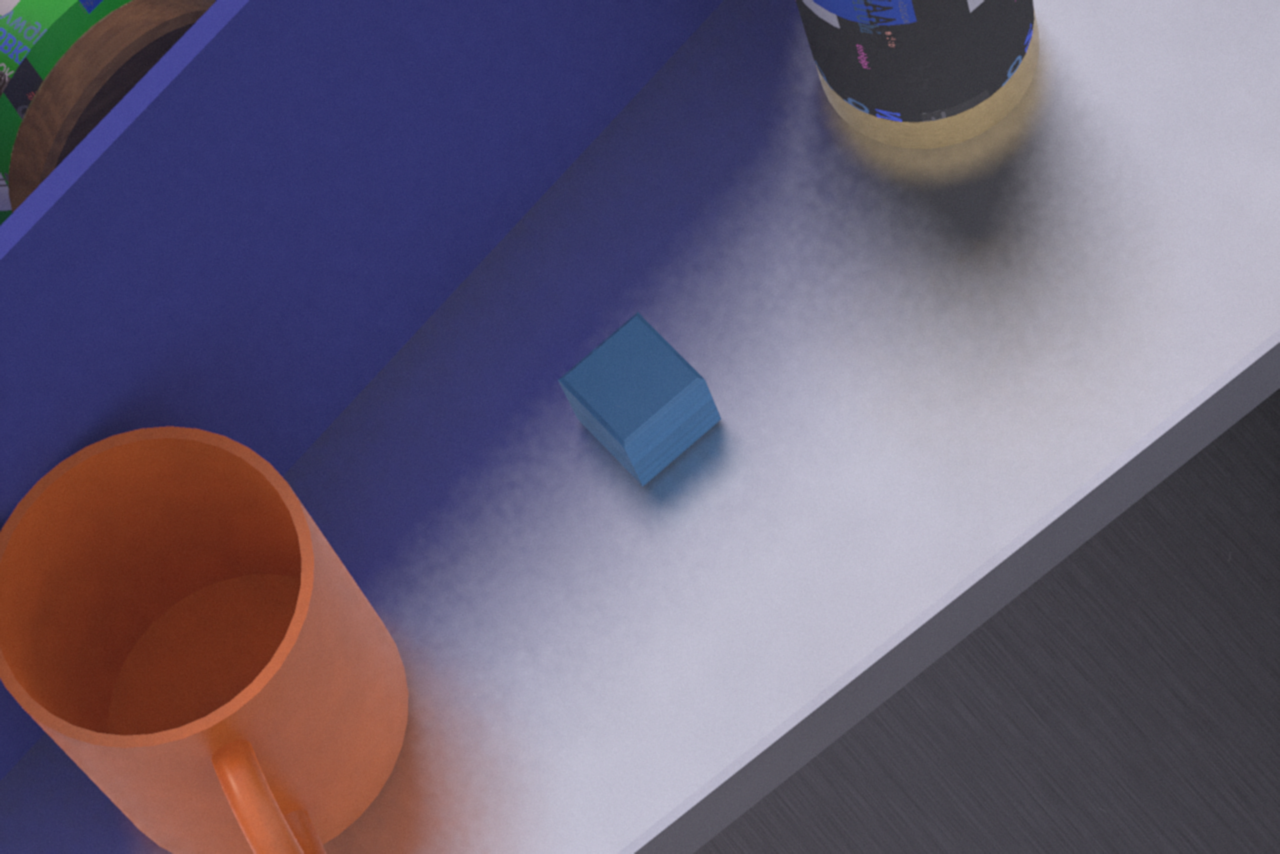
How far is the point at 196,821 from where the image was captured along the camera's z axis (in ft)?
3.186

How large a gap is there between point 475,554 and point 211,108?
161 millimetres

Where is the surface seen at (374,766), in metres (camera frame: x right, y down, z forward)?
(-0.066, 0.085, 0.996)

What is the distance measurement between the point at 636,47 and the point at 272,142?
0.472ft

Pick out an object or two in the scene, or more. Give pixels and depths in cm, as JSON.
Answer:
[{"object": "cube", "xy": [640, 399], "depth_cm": 100.7}]

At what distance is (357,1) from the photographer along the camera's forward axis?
3.088ft

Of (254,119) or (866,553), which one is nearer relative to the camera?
(254,119)

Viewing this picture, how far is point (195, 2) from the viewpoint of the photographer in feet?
3.378

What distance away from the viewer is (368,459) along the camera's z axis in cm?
104.5

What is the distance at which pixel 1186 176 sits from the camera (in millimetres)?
1033

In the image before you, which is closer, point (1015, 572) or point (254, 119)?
point (254, 119)

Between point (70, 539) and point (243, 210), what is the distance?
93 millimetres

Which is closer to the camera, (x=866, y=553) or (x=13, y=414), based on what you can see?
(x=13, y=414)

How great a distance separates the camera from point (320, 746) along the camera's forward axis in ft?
3.162

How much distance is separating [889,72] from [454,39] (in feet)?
0.372

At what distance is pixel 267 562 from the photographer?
3.360 ft

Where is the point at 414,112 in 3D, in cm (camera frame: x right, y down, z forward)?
(-5.6, -7.8, 99.1)

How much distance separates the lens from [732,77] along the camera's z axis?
107.1 centimetres
